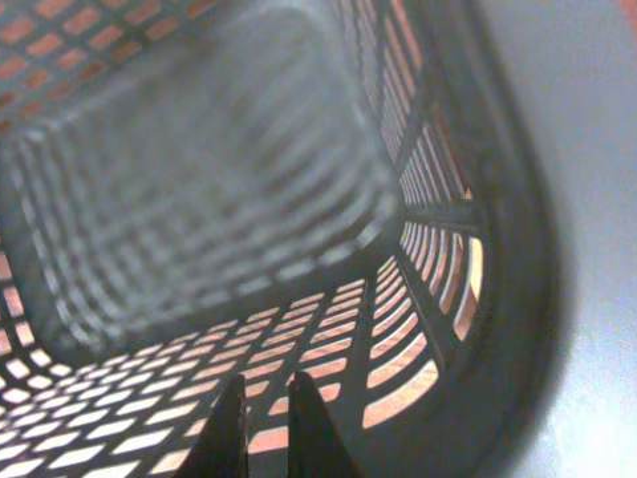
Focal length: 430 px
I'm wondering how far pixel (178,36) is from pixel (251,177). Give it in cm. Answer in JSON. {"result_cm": 13.5}
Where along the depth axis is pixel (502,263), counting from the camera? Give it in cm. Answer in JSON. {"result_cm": 8.5}
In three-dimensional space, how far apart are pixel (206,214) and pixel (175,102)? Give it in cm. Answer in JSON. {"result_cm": 9.9}
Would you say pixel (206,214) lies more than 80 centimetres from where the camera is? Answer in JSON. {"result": false}
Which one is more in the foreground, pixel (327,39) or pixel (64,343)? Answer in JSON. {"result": "pixel (327,39)"}
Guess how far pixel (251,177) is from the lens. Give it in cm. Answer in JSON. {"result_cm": 34.9}
